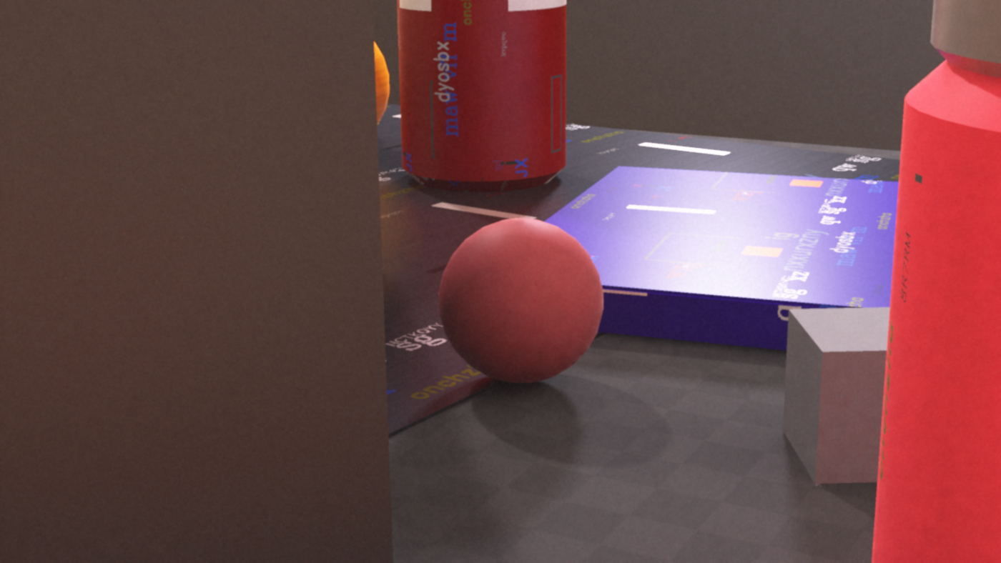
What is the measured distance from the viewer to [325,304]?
18.2cm

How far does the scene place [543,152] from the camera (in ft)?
1.91

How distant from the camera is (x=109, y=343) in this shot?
17.8 centimetres

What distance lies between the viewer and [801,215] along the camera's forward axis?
475 mm

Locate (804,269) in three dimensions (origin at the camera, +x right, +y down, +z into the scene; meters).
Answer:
(0.091, -0.004, 0.409)

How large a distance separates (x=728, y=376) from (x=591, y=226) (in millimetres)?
113

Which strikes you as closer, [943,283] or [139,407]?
[943,283]

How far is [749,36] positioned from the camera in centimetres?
279.5

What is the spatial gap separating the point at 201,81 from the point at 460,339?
180 millimetres

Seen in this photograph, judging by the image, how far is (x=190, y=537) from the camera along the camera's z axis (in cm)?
18.8

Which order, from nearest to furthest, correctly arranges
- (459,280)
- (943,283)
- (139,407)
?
(943,283) < (139,407) < (459,280)

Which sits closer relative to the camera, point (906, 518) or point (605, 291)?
point (906, 518)

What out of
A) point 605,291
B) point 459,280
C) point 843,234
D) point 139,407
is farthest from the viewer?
point 843,234

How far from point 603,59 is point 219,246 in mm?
2919

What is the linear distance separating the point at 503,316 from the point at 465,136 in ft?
0.81

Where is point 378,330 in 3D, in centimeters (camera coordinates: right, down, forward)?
(-1.6, 0.7, 18.5)

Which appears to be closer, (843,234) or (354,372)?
(354,372)

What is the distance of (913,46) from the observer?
101.46 inches

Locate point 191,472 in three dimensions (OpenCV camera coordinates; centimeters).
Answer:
(-4.2, 2.6, 18.5)

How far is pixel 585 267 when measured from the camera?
0.34 metres

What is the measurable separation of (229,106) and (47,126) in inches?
0.88

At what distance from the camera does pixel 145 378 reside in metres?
0.18

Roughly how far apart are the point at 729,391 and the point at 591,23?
2.76 metres
